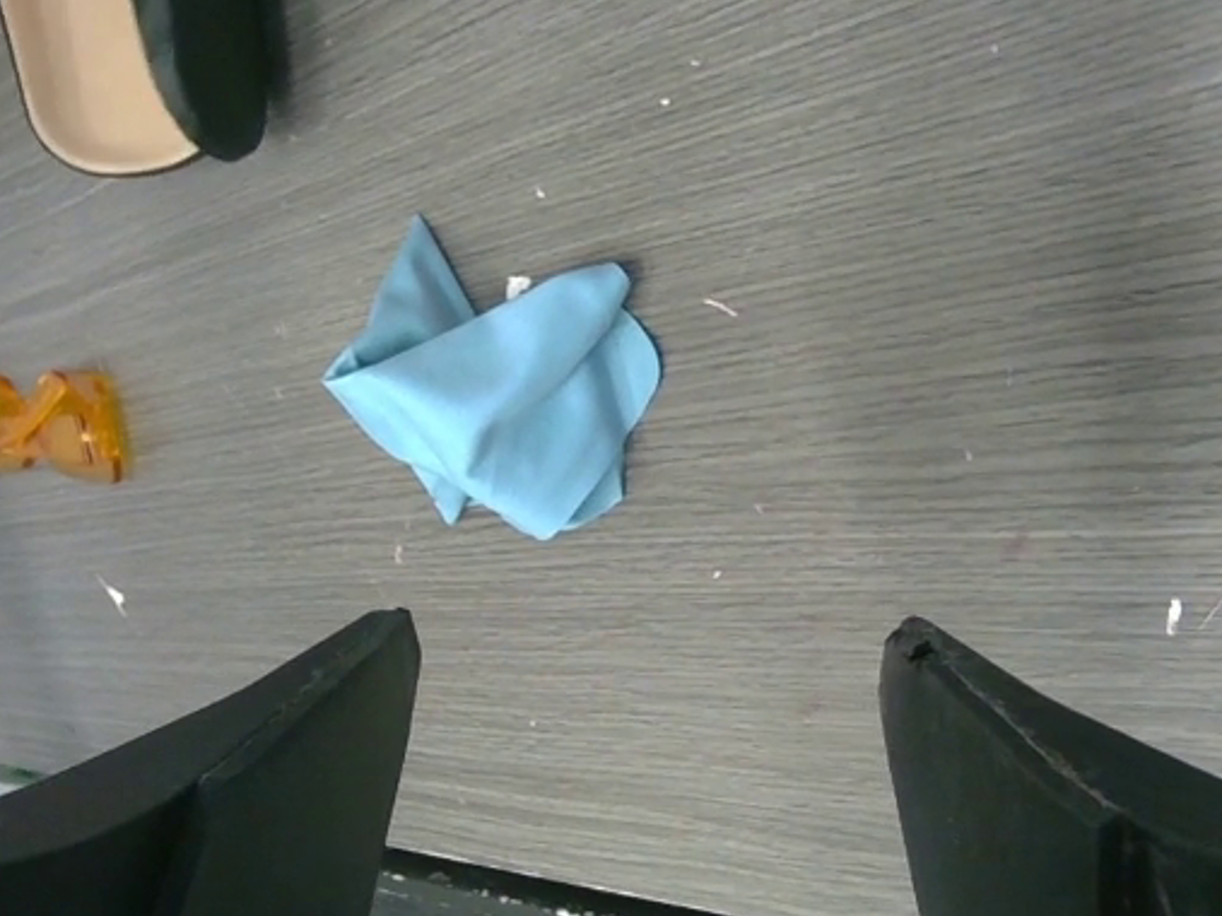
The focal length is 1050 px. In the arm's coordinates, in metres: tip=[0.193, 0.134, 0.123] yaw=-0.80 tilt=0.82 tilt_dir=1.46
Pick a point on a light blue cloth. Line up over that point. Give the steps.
Light blue cloth: at (497, 398)
Spot straight below the gripper: (921, 476)
Offset right in the picture: about -0.098 m
Offset up in the picture: about 0.013 m
Picture right, in the arm's axes = (cos(yaw), sin(yaw)) = (cos(-0.80), sin(-0.80)) = (0.697, -0.717)
Picture up, in the arm's axes = (-sin(yaw), cos(yaw)) = (0.717, 0.697)
Move = offset right * picture right + offset up * picture up = -0.098 * (0.697, -0.717) + 0.013 * (0.717, 0.697) = (-0.059, 0.079) m
New position = tip + move = (0.193, 0.134) + (-0.059, 0.079) = (0.134, 0.213) m
Distance to move = sqrt((-0.059)^2 + 0.079^2) = 0.099 m
Lined up to begin with (within 0.02 m)? 0.099 >= 0.02, so no
